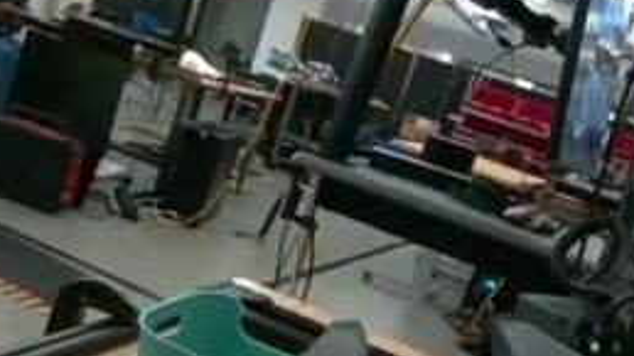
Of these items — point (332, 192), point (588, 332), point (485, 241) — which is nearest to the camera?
point (588, 332)

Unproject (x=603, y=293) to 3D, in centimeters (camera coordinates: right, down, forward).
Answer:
(18.7, 7.5, 50.7)

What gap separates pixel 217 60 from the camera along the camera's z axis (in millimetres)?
5148

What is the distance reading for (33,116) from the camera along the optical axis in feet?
14.286

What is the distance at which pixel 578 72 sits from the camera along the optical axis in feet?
3.692

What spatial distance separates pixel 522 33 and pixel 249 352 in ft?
3.112

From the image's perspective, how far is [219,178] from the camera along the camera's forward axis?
480.2 cm

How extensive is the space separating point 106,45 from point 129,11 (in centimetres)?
41.0

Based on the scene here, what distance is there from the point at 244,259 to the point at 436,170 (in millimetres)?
3158

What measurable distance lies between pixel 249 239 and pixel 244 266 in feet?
1.951

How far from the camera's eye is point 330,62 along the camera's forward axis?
508.0 cm

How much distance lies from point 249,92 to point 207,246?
105.3 centimetres

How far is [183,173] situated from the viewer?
4729mm

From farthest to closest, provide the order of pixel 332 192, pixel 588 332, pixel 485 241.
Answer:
pixel 332 192 → pixel 485 241 → pixel 588 332

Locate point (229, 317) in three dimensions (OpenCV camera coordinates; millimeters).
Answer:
(-69, 111, 632)

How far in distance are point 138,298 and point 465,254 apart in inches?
96.04

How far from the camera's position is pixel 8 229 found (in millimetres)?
3668

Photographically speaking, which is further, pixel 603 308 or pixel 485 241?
pixel 485 241

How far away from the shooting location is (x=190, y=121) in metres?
4.817

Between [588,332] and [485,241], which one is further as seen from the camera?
[485,241]

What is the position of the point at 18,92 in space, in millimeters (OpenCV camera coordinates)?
(-1587, -454, 4355)

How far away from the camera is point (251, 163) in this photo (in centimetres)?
559.3
